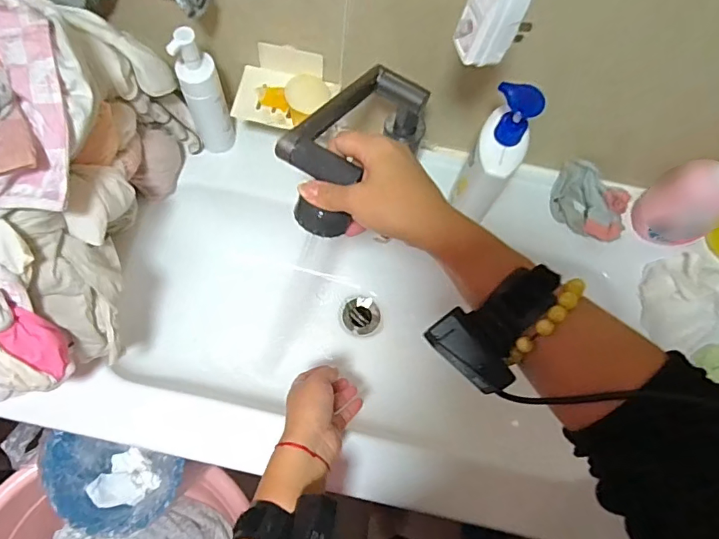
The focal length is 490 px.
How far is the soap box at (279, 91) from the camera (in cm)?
58.9
